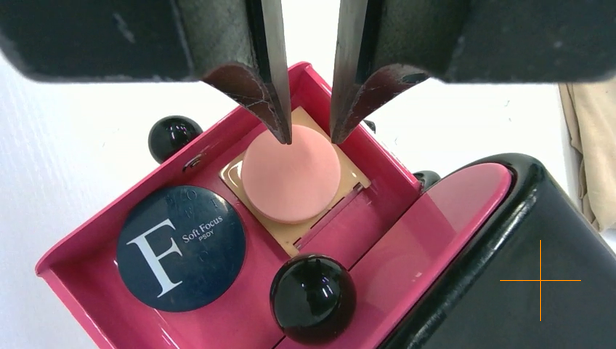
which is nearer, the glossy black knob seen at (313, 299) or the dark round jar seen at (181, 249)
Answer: the glossy black knob
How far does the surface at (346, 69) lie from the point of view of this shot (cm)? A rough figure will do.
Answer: 9 cm
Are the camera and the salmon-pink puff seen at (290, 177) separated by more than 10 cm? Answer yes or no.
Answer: yes
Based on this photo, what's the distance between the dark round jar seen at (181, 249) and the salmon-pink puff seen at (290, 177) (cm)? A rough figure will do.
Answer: 7 cm
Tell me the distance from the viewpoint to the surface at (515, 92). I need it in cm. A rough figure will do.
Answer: 33 cm
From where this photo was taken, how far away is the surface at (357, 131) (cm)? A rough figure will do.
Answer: 18 cm
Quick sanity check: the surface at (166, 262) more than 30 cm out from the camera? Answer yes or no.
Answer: no
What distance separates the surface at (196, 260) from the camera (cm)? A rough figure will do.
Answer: 16 cm
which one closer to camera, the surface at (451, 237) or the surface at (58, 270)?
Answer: the surface at (451, 237)
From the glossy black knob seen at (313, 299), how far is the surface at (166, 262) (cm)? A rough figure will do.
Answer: 9 cm
